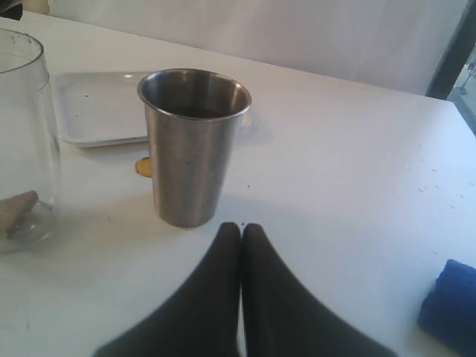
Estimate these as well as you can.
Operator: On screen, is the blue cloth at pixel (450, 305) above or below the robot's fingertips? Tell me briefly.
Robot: In the image, the blue cloth at pixel (450, 305) is below the robot's fingertips.
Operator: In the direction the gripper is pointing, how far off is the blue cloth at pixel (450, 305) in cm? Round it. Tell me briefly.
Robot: Approximately 12 cm.
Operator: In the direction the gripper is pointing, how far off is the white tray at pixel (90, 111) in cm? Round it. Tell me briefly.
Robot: Approximately 38 cm.
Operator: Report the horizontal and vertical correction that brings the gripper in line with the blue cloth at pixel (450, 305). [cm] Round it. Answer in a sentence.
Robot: Jog 16 cm to the right and 12 cm down.
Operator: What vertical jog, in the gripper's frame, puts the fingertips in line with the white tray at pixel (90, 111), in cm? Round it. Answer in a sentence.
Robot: The TCP, moving up or down in the gripper's frame to center on the white tray at pixel (90, 111), needs to go 3 cm down.
